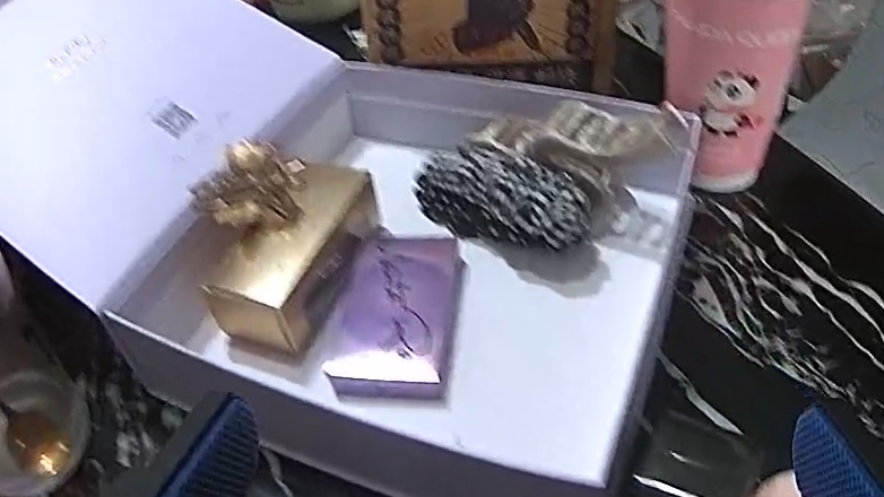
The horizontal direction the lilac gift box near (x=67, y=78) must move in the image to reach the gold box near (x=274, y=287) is right.
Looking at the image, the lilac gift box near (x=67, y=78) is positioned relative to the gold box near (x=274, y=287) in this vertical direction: up.
